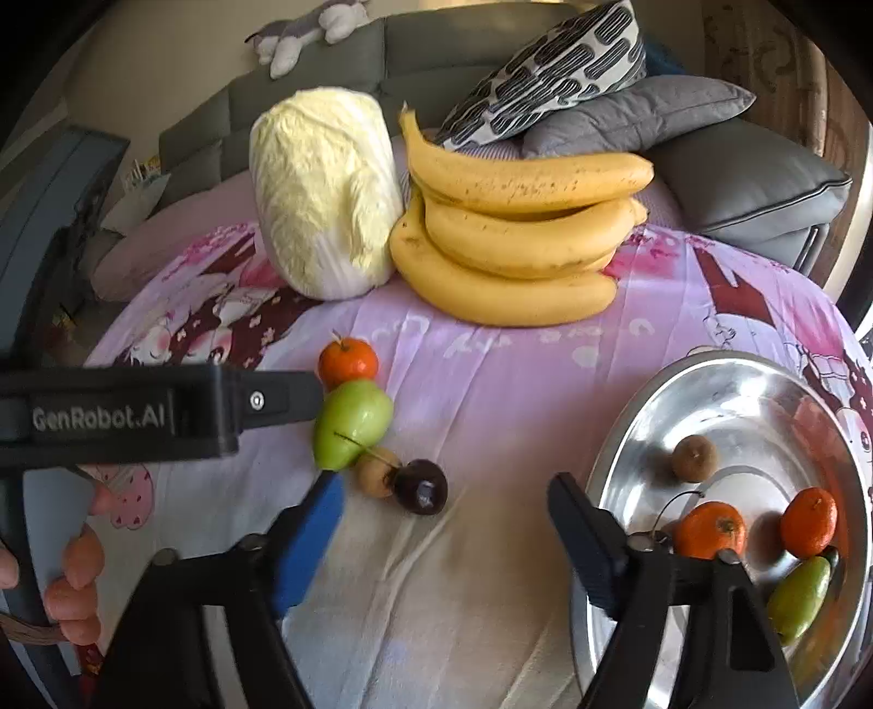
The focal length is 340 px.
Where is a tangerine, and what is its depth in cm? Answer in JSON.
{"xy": [348, 361], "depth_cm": 19.3}
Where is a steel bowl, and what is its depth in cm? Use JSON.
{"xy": [644, 431], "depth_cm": 14.2}
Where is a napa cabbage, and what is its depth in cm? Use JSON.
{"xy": [325, 197], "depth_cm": 17.2}
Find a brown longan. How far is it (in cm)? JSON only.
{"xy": [375, 472], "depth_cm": 15.7}
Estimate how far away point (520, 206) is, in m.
0.19
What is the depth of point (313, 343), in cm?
23.9
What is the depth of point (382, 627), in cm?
12.3
